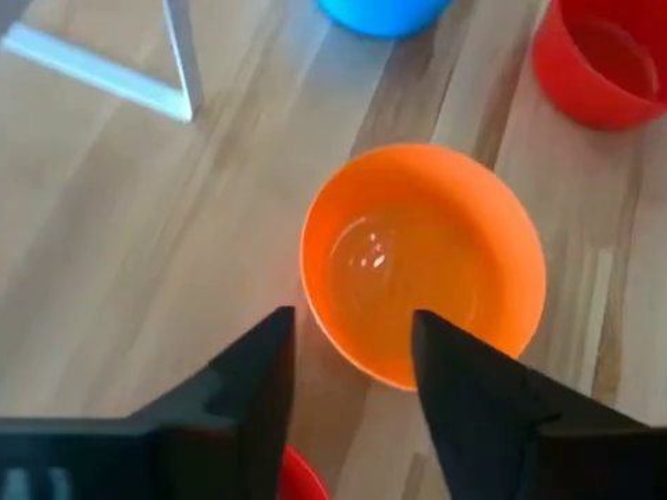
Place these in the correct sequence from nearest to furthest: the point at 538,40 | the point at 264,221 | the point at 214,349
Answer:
the point at 214,349, the point at 264,221, the point at 538,40

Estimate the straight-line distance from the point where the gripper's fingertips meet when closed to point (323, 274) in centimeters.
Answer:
13.3

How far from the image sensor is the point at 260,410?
0.213ft

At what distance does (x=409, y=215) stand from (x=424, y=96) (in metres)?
0.087

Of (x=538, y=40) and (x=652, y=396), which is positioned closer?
(x=652, y=396)

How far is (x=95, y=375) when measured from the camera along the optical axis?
21.3cm

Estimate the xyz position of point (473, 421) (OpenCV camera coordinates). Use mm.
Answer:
(23, 28, 75)

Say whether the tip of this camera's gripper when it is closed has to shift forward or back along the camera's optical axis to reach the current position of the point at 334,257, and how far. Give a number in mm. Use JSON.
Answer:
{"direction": "forward", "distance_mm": 139}

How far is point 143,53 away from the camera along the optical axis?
0.877 ft

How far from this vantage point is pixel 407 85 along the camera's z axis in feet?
0.957

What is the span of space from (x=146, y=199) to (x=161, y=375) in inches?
3.72

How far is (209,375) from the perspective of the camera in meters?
0.068

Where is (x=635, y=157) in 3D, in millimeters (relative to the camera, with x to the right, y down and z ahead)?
(202, -62, 304)

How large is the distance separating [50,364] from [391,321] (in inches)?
6.74

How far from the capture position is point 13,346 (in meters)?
0.211

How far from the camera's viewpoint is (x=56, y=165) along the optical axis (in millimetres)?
239

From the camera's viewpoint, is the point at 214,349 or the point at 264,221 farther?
the point at 264,221

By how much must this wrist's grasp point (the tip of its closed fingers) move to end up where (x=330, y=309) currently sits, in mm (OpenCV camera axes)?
(-9, 11, 128)

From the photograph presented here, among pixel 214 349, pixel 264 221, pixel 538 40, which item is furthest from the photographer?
pixel 538 40

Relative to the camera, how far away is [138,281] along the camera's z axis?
0.752 feet

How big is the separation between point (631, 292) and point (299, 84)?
0.239 m

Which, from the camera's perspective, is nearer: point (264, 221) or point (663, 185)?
point (264, 221)

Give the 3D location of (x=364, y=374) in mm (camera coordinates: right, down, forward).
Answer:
(16, 65, 235)

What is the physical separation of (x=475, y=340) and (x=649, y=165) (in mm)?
294

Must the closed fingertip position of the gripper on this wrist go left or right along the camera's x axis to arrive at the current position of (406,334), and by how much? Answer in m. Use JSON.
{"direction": "right", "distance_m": 0.032}

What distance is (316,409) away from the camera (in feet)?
0.740

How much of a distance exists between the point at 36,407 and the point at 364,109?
0.785 feet
